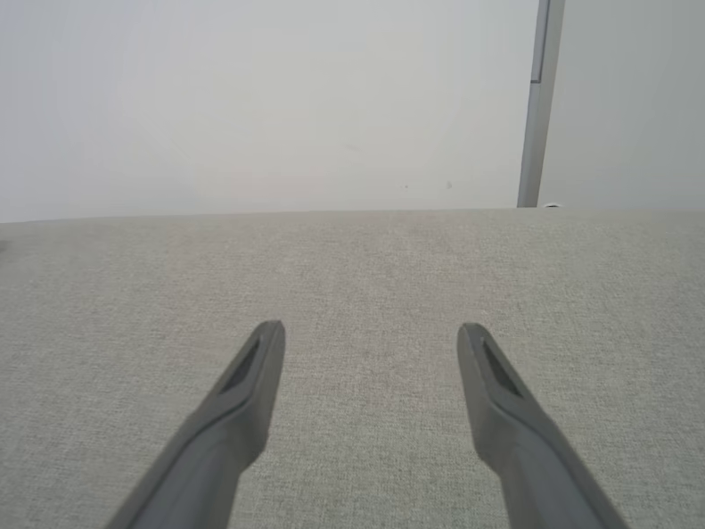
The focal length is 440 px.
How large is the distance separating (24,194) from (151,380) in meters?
0.638

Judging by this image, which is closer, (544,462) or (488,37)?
(544,462)

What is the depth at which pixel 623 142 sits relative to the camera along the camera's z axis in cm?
62.3

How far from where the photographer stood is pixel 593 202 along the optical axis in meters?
0.659

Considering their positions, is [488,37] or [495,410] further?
[488,37]

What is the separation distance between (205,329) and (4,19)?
604 mm

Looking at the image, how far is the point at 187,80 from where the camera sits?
61.1cm

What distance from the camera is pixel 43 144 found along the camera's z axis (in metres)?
0.673

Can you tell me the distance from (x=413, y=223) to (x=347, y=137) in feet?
0.852

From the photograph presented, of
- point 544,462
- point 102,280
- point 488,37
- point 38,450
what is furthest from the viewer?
point 488,37

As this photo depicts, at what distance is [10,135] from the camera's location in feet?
2.197

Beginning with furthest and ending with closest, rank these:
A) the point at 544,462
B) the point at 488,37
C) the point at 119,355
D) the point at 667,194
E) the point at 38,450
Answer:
the point at 667,194
the point at 488,37
the point at 119,355
the point at 38,450
the point at 544,462

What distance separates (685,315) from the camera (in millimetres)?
279

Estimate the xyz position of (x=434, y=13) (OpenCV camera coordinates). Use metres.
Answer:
(0.102, -0.313, 0.542)

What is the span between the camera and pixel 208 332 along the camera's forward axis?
29.7 centimetres

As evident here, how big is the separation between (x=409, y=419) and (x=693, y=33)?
0.642m

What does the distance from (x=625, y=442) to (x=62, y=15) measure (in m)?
0.760

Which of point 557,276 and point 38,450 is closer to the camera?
point 38,450

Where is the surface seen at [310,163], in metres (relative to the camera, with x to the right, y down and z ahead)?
(-0.062, -0.149, 0.654)

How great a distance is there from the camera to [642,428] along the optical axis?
0.211m

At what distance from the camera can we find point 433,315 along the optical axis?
292mm

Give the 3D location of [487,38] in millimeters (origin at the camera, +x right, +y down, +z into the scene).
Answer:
(171, -287, 551)

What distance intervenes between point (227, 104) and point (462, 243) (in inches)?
16.47
